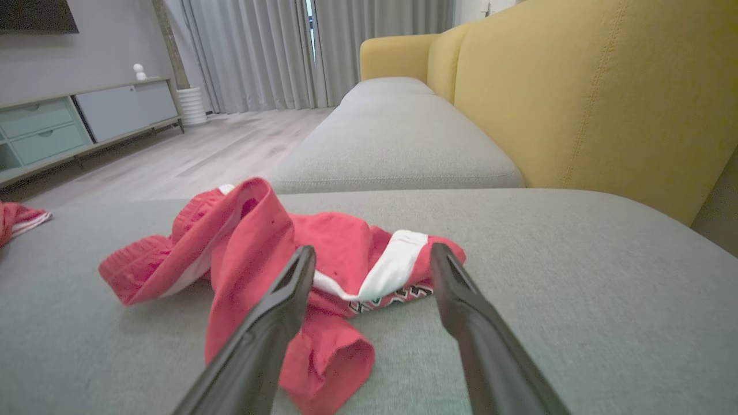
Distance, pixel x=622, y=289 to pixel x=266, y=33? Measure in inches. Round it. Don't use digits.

one hundred fifty-one inches

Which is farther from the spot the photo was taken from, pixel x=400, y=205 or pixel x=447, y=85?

pixel x=447, y=85

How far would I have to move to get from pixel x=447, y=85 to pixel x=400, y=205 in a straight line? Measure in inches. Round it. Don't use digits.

fifty-four inches

